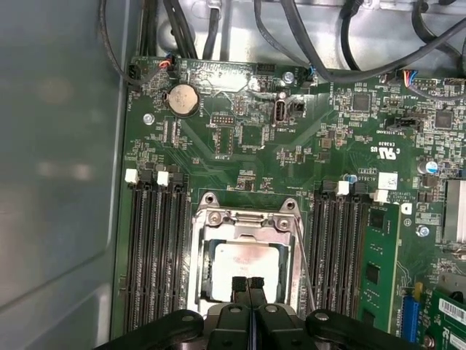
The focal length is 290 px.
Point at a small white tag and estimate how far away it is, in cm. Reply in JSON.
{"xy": [387, 179], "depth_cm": 19.8}
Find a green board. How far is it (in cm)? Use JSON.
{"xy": [371, 130], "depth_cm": 19.9}
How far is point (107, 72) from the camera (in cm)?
17.3
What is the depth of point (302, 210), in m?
0.199
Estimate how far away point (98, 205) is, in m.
0.176
